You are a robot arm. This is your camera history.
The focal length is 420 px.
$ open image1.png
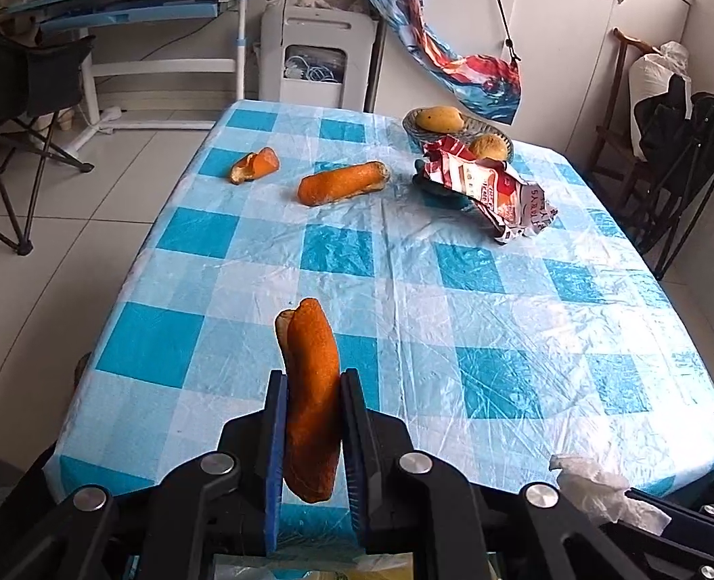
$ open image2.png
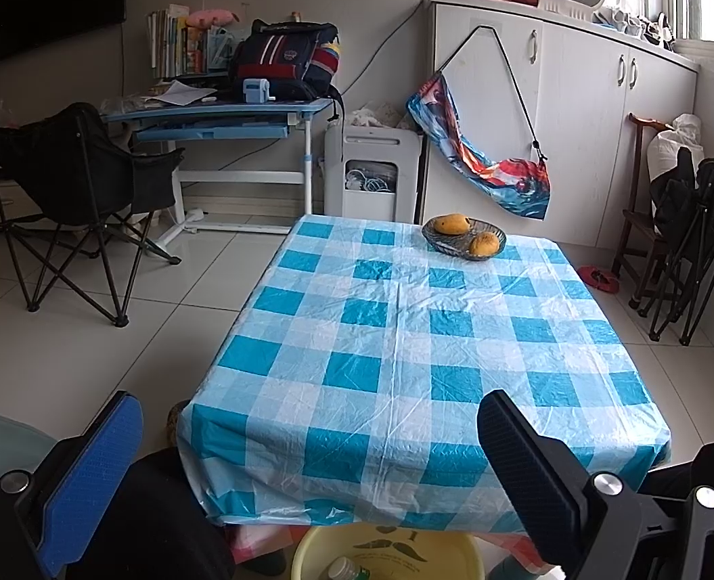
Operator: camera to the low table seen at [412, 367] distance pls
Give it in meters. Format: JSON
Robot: {"answer_m": 0.441}
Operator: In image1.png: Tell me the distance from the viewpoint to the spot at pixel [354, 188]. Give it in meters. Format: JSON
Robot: {"answer_m": 0.376}
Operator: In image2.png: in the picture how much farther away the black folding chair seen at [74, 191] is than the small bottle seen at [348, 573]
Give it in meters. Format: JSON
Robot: {"answer_m": 0.434}
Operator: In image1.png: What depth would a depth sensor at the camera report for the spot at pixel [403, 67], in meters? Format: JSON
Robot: {"answer_m": 1.219}
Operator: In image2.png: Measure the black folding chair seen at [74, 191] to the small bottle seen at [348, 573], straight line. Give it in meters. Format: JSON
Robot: {"answer_m": 1.108}
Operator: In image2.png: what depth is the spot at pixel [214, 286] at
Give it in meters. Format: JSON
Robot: {"answer_m": 1.363}
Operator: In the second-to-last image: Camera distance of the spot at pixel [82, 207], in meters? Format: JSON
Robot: {"answer_m": 0.966}
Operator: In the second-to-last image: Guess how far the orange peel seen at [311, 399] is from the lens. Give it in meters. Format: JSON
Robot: {"answer_m": 0.114}
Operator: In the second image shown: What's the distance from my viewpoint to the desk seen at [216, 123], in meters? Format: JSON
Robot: {"answer_m": 1.277}
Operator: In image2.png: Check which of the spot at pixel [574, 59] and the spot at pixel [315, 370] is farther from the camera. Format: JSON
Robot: {"answer": "spot at pixel [574, 59]"}
